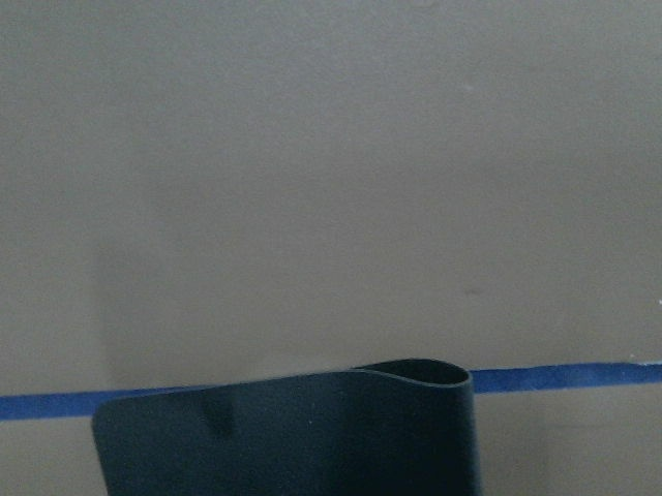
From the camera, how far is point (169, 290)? 18.2 cm
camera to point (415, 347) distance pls 18.6 cm
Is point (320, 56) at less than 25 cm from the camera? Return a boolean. True
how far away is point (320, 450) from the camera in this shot 17.6 cm
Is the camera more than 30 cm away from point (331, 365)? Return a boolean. False
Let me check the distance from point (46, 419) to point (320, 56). 17.7 cm
